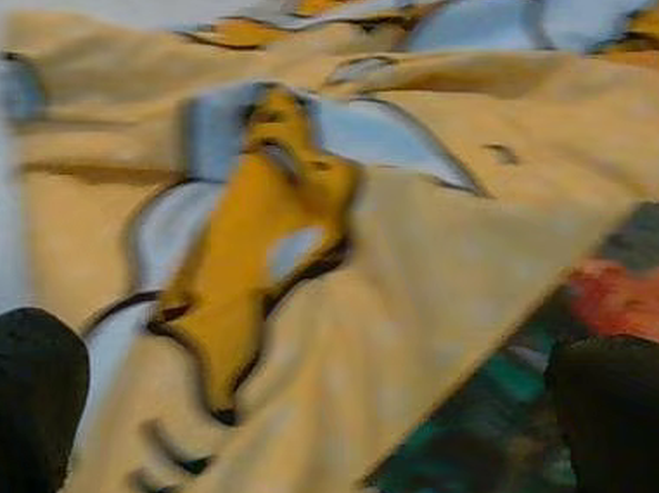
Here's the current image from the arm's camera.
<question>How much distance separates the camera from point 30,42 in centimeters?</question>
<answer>About 43.2 cm from the camera.</answer>
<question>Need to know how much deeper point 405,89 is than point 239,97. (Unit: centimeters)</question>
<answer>It's 7.8 cm farther away.</answer>
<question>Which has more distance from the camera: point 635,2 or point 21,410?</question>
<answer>Point 635,2 is farther.</answer>
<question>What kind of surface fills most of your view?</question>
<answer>Wrinkled, patterned cloth</answer>
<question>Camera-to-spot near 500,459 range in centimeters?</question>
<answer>The depth is 23.4 cm.</answer>
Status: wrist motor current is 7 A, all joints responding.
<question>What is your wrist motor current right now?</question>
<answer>The wrist motor current is 7 A.</answer>
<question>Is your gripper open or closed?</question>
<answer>The gripper is open, with its two fingers wide apart.</answer>
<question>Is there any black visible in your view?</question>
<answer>Yes, there is.</answer>
